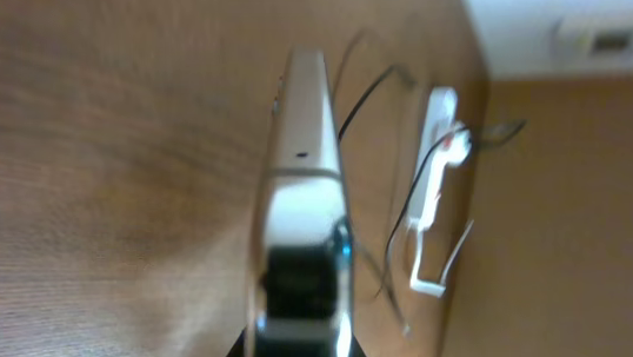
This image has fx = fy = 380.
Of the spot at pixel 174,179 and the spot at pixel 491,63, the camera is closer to the spot at pixel 174,179.
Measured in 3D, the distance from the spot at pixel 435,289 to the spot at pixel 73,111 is 71 centimetres.
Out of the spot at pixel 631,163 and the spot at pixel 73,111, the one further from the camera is the spot at pixel 631,163.
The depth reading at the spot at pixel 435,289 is 74 centimetres.
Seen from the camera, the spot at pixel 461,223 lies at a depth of 86 centimetres.
